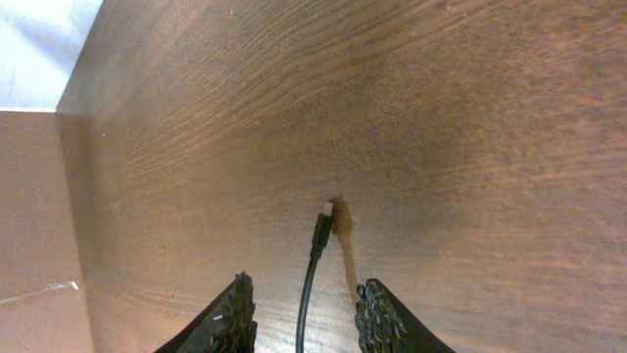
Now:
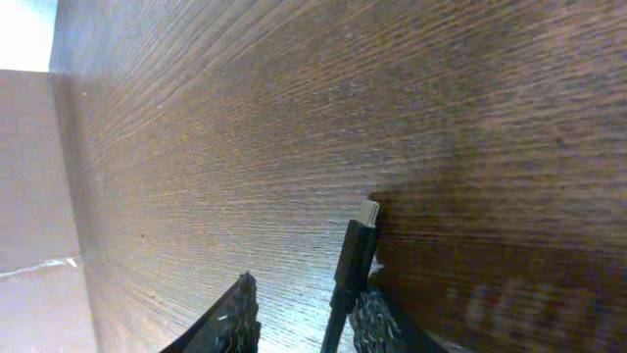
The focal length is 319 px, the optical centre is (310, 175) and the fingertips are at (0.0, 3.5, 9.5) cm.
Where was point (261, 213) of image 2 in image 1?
[265, 216]
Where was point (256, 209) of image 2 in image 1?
[259, 216]
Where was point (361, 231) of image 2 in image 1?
[324, 218]
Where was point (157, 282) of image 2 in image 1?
[176, 282]
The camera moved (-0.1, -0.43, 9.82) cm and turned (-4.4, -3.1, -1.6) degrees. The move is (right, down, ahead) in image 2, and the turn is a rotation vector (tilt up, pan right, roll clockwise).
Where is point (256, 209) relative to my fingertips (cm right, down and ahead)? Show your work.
Same point in image 1: (259, 216)
Lens distortion: small
With the camera's turn undone = (259, 216) rotated by (4.4, 3.1, 1.6) degrees = (276, 190)
Disparity in x = 276 - 256 = 20 px
Pixels from centre = 276 - 310 = -34 px
Depth = (focal length * move right - pixels from centre * move ahead) / disparity = (319 * (-0.1) - (-34) * 9.82) / 20 = (-31.9 - (-333.88)) / 20 = 301.98 / 20 = 15.1 cm
Right of the camera = (x - centre x) * depth / focal length = (256 - 310) * 15.1 / 319 = -2.6 cm
Down from the camera = (y - centre y) * depth / focal length = (209 - 175) * 15.1 / 319 = 1.6 cm
Offset = (right, down, depth) - fingertips = (-2.6, 1.6, 15.1) - (0.0, 3.5, 9.5) = (-2.6, -1.9, 5.6) cm
Would closing now pinch that exact spot? no
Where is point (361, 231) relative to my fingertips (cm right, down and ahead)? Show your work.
Same point in image 1: (324, 218)
Lens distortion: small
With the camera's turn undone = (324, 218) rotated by (4.4, 3.1, 1.6) degrees = (340, 194)
Disparity in y = 194 - 231 = -37 px
Pixels from centre = 194 - 175 = 19 px
Depth = (focal length * move down - pixels from centre * move ahead) / disparity = (319 * (-0.43) - 19 * 9.82) / (-37) = (-137.17 - 186.58) / (-37) = -323.75 / (-37) = 8.8 cm
Right of the camera = (x - centre x) * depth / focal length = (361 - 310) * 8.8 / 319 = 1.4 cm
Down from the camera = (y - centre y) * depth / focal length = (231 - 175) * 8.8 / 319 = 1.5 cm
Offset = (right, down, depth) - fingertips = (1.4, 1.5, 8.8) - (0.0, 3.5, 9.5) = (1.4, -2.0, -0.7) cm
Would closing now pinch that exact spot? no
